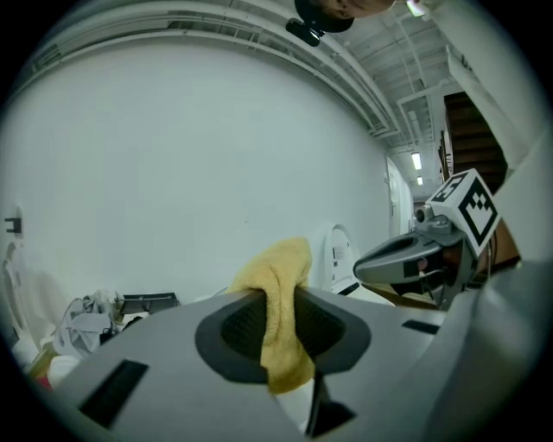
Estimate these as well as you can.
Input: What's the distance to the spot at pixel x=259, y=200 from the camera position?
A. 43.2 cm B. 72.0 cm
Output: B.
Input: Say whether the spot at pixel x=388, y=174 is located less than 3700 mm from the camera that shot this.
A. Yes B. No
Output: A.
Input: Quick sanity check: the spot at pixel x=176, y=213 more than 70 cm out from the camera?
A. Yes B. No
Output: B.
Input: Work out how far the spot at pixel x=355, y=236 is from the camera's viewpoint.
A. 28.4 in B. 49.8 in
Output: B.
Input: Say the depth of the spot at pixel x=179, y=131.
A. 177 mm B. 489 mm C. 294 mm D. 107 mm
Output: B.
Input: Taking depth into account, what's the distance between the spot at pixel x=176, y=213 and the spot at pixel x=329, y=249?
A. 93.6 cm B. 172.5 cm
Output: A.
